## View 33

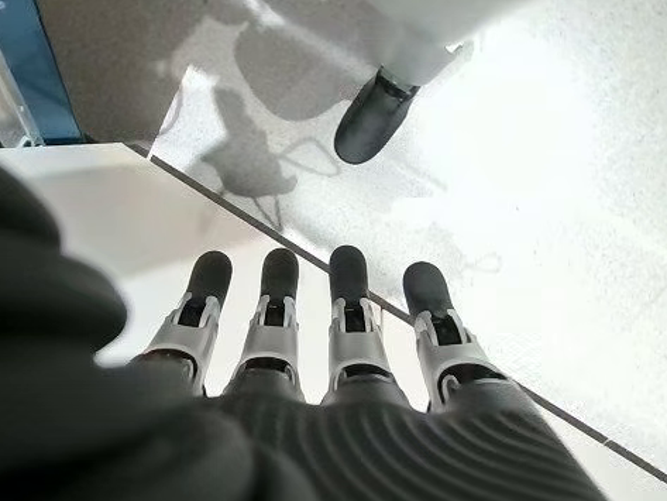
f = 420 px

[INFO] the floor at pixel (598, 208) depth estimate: 57.6cm
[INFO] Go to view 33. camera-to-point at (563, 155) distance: 56.5cm
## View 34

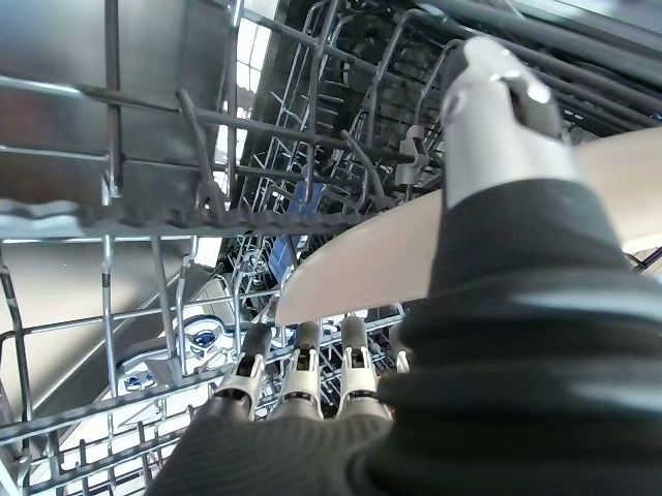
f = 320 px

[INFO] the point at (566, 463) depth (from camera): 4.0cm
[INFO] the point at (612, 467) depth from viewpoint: 3.9cm
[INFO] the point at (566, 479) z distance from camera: 3.9cm
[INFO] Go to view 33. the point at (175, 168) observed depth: 62.3cm
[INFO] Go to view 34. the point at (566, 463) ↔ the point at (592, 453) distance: 0.3cm
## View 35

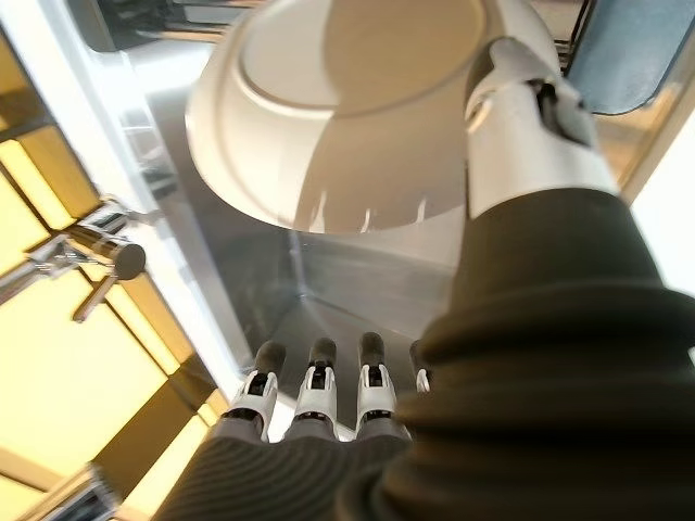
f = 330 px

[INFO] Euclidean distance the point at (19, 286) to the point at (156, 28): 27.1cm
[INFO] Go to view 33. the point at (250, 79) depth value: 58.1cm
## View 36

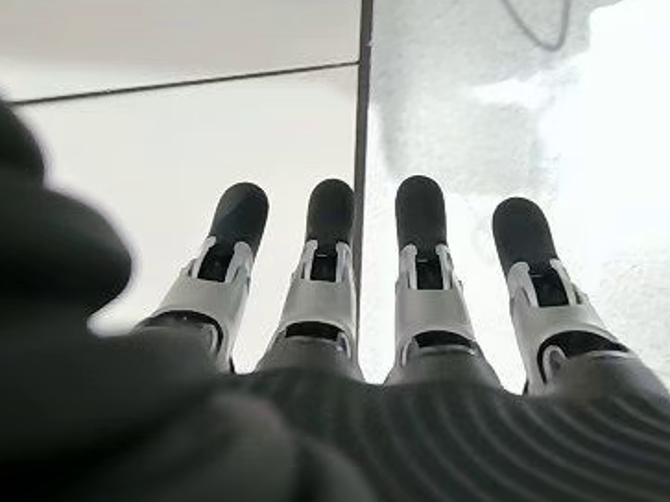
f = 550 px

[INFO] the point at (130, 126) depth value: 26.5cm
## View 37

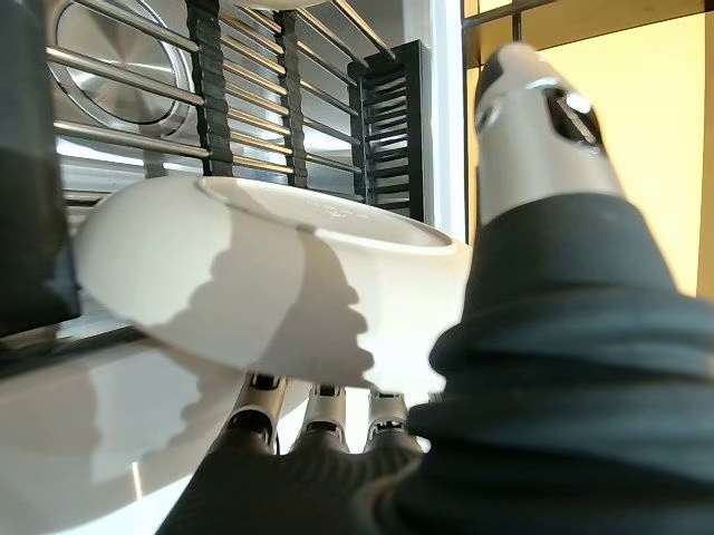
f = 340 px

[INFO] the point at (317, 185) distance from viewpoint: 32.8cm
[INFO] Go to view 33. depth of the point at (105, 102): 61.3cm
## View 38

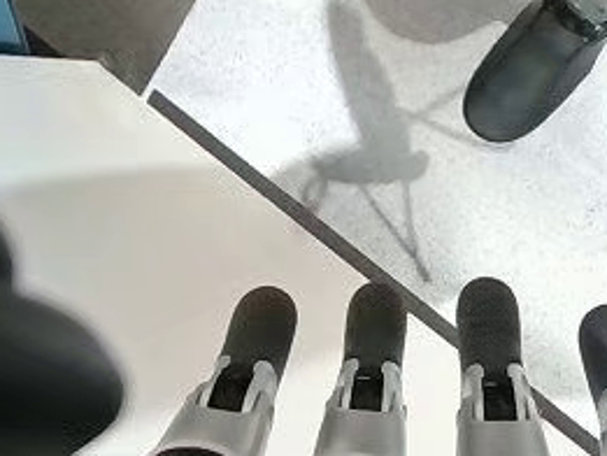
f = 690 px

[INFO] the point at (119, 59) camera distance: 66.7cm
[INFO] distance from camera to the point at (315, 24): 59.5cm
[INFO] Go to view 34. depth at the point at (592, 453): 4.0cm
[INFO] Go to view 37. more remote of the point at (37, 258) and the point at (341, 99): the point at (341, 99)
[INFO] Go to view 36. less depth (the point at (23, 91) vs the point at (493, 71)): the point at (23, 91)
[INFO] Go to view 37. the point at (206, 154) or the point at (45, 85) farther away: the point at (206, 154)
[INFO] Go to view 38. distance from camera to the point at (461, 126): 56.7cm
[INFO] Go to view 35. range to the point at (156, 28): 29.0cm
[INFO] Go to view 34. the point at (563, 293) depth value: 4.6cm
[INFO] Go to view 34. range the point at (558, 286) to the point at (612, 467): 2.3cm
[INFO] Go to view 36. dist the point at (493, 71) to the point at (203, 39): 36.3cm
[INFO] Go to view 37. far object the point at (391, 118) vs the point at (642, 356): the point at (391, 118)
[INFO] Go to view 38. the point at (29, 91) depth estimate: 46.9cm
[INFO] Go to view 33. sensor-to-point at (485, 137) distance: 57.0cm
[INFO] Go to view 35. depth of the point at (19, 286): 31.8cm
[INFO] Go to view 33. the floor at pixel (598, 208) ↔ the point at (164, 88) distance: 60.5cm
